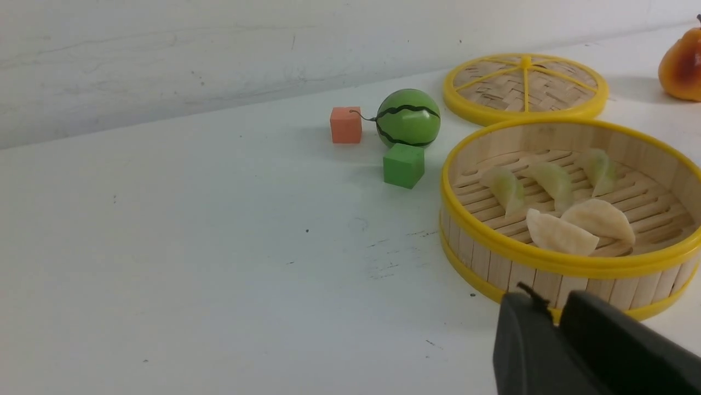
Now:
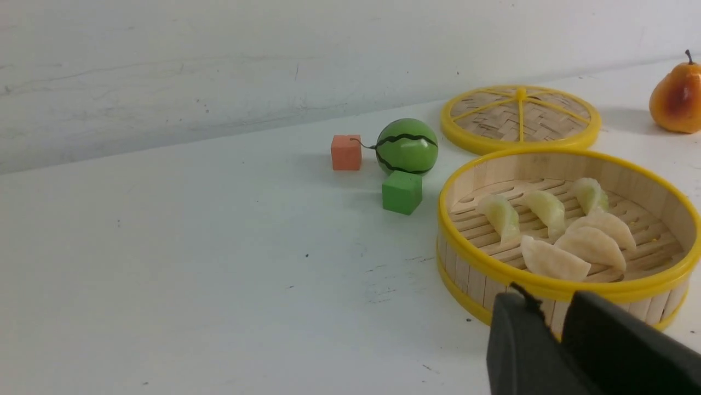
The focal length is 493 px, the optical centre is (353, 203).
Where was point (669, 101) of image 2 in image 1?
[679, 68]
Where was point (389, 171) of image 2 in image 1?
[390, 144]
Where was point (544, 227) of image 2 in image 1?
[550, 199]
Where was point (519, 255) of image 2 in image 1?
[524, 229]
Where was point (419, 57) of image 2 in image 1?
[421, 25]
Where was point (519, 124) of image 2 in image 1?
[524, 93]
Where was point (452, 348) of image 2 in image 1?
[456, 323]
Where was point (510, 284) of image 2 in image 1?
[516, 259]
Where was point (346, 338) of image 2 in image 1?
[348, 314]
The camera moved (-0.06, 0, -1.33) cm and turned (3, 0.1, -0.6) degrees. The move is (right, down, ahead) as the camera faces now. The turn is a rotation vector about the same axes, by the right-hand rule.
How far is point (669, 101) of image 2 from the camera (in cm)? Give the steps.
In image 1: (679, 68)
Lens distortion: small
Without the rotation = (679, 68) rotated by (-3, -0.1, 0.6) degrees = (675, 99)
Shift in x = 675 - 669 = 6 px, too small to triangulate
Depth: about 66.0 cm
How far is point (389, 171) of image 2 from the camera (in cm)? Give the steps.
In image 1: (390, 144)
Lens distortion: small
Without the rotation = (390, 144) rotated by (-3, -0.1, 0.6) degrees = (389, 170)
Shift in y = 170 - 171 = -1 px, too small to triangulate
Depth: about 60.2 cm
